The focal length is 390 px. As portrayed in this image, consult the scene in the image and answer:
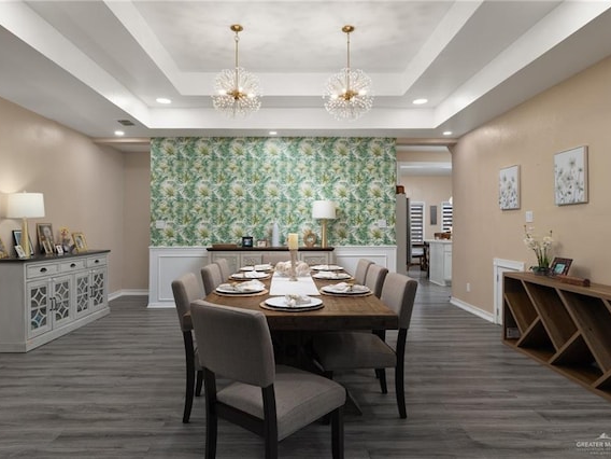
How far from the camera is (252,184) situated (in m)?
5.59

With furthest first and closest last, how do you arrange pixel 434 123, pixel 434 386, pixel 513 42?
pixel 434 123 → pixel 513 42 → pixel 434 386

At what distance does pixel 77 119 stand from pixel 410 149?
5.52 meters

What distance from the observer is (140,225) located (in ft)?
21.6

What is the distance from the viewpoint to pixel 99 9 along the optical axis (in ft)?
8.75

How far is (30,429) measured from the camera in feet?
7.05

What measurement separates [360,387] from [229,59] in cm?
338

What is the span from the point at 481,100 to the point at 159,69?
3.24 m

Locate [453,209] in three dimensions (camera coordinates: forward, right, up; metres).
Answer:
(6.01, 2.25, 0.30)

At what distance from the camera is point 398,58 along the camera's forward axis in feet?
13.4

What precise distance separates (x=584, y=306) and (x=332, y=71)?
3292mm

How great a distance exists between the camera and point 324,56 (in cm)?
400

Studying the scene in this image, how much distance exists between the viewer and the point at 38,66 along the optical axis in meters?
3.04

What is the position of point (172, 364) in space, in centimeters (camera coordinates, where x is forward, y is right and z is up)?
(319, -110, -112)

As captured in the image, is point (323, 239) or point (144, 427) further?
point (323, 239)

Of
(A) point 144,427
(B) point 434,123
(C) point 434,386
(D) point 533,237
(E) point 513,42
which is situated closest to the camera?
(A) point 144,427

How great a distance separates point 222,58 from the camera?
13.2ft

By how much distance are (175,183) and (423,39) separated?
3.67 meters

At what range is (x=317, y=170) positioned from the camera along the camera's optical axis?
561cm

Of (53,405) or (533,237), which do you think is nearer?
(53,405)

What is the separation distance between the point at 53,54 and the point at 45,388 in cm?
249

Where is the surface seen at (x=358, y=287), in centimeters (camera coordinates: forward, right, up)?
(253, 34, -37)

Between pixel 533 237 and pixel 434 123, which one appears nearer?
pixel 533 237
